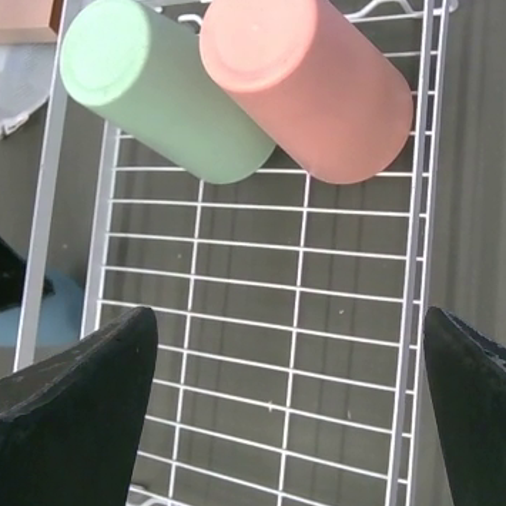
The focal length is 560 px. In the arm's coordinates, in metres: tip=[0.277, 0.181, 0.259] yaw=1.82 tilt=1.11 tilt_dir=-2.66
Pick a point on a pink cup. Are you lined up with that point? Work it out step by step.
Pink cup: at (280, 47)
Spot straight below the gripper: (447, 336)
Gap right in the image ~ -0.034 m
Gap up in the image ~ 0.120 m
Image right, in the arm's axes = (cos(yaw), sin(yaw)) = (cos(1.82), sin(1.82)) = (-0.247, 0.969)
Image up, in the arm's axes = (-sin(yaw), cos(yaw)) = (-0.969, -0.247)
Move = gap right * image right + gap up * image up = -0.034 * (-0.247, 0.969) + 0.120 * (-0.969, -0.247) = (-0.108, -0.063) m
New position = tip + move = (0.277, 0.181) + (-0.108, -0.063) = (0.169, 0.118) m
Distance to move = sqrt((-0.108)**2 + (-0.063)**2) = 0.125 m
Lined up (within 0.02 m)? 0.125 >= 0.02, so no
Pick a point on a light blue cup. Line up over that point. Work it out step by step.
Light blue cup: at (62, 310)
Spot straight below the gripper: (447, 336)
Gap right in the image ~ -0.294 m
Gap up in the image ~ 0.022 m
Image right, in the arm's axes = (cos(yaw), sin(yaw)) = (cos(1.82), sin(1.82)) = (-0.247, 0.969)
Image up, in the arm's axes = (-sin(yaw), cos(yaw)) = (-0.969, -0.247)
Move = gap right * image right + gap up * image up = -0.294 * (-0.247, 0.969) + 0.022 * (-0.969, -0.247) = (0.051, -0.290) m
New position = tip + move = (0.277, 0.181) + (0.051, -0.290) = (0.328, -0.109) m
Distance to move = sqrt(0.051**2 + (-0.290)**2) = 0.294 m
Lined up before the move (within 0.02 m)? 0.294 >= 0.02, so no
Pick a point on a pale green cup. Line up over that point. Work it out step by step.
Pale green cup: at (130, 64)
Spot straight below the gripper: (447, 336)
Gap right in the image ~ -0.117 m
Gap up in the image ~ 0.131 m
Image right, in the arm's axes = (cos(yaw), sin(yaw)) = (cos(1.82), sin(1.82)) = (-0.247, 0.969)
Image up, in the arm's axes = (-sin(yaw), cos(yaw)) = (-0.969, -0.247)
Move = gap right * image right + gap up * image up = -0.117 * (-0.247, 0.969) + 0.131 * (-0.969, -0.247) = (-0.098, -0.146) m
New position = tip + move = (0.277, 0.181) + (-0.098, -0.146) = (0.179, 0.035) m
Distance to move = sqrt((-0.098)**2 + (-0.146)**2) = 0.176 m
Lined up before the move (within 0.02 m)? 0.176 >= 0.02, so no
